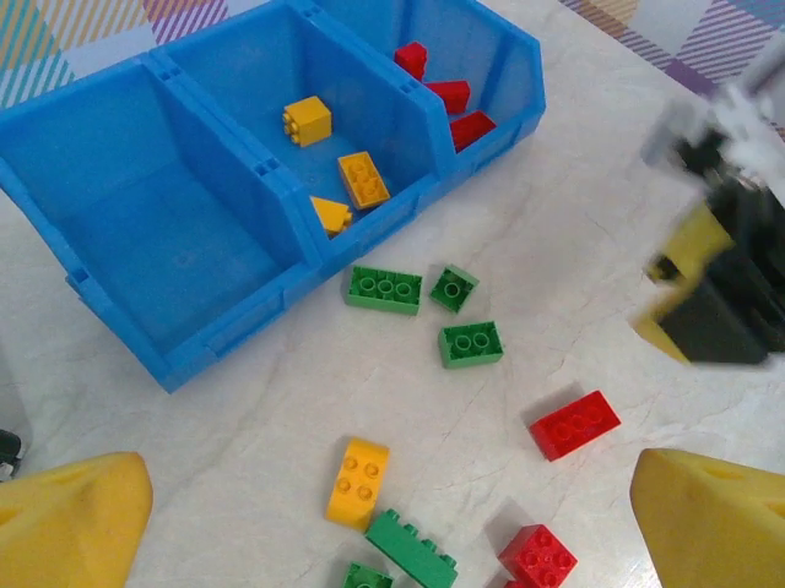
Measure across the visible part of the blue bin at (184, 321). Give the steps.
True size ≈ 25.0 cm
Opposite edges: (207, 28), (367, 251)
Size in the image = sqrt((367 - 207)^2 + (251 - 28)^2) = 274 px
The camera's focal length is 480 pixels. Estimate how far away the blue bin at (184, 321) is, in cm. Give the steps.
Depth = focal length * true size / size in the image = 480 * 25.0 / 274 = 43.8 cm
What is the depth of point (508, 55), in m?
0.491
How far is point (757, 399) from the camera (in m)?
0.429
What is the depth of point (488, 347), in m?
0.414
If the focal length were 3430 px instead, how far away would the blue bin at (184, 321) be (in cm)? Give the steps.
Depth = focal length * true size / size in the image = 3430 * 25.0 / 274 = 313.0 cm
